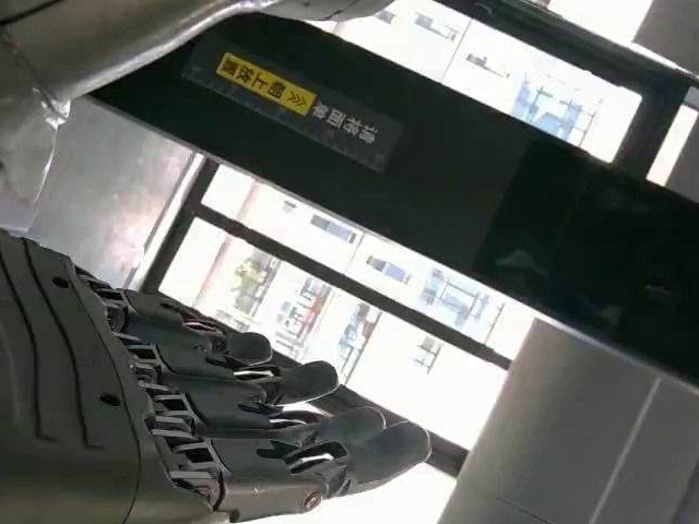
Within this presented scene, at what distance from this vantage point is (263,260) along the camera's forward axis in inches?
102.45

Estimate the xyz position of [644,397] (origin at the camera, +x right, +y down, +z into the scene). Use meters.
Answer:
(1.251, 0.580, 2.088)

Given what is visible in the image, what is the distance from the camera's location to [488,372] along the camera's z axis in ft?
8.32

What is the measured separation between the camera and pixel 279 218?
263.4 cm

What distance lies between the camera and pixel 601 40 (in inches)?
92.20

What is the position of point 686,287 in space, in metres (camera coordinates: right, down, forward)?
(0.272, 0.021, 0.401)

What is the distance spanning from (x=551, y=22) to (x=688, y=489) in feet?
7.24

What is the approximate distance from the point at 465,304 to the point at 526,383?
22.28 inches

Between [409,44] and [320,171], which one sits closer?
[320,171]

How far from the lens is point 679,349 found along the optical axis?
40.0cm

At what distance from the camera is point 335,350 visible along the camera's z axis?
8.430 feet

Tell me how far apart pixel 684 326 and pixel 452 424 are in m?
2.28

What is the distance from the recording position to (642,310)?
398mm

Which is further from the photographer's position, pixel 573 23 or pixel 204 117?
pixel 573 23

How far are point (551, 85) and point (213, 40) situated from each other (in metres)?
2.52

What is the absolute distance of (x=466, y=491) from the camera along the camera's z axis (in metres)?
2.15

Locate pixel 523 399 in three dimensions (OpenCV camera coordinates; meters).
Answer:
(0.770, 0.611, 2.153)

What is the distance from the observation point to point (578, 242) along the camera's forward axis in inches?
15.56

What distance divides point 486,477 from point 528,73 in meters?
2.02

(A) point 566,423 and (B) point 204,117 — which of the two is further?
(A) point 566,423

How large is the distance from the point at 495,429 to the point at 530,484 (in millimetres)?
266
